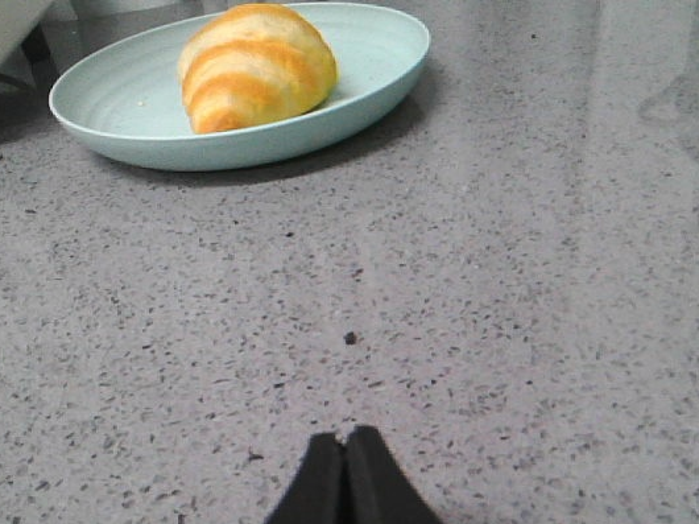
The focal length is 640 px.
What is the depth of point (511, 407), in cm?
17.3
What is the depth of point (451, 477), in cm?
15.8
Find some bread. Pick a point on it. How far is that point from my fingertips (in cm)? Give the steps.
Where the fingertips would meet: pixel (351, 478), depth ≈ 11.7 cm
Bread: pixel (256, 66), depth ≈ 31.4 cm
Ahead = object depth − fingertip depth = 31.4 − 11.7 = 19.7 cm
Right of the fingertips ≈ -4.5 cm
Down from the fingertips ≈ -14.6 cm
Distance = √(ahead² + right² + down²) = √(19.7² + (-4.5)² + (-14.6)²) = 24.9 cm
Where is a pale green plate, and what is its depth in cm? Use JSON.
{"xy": [120, 112], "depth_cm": 37.4}
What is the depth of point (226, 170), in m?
0.31
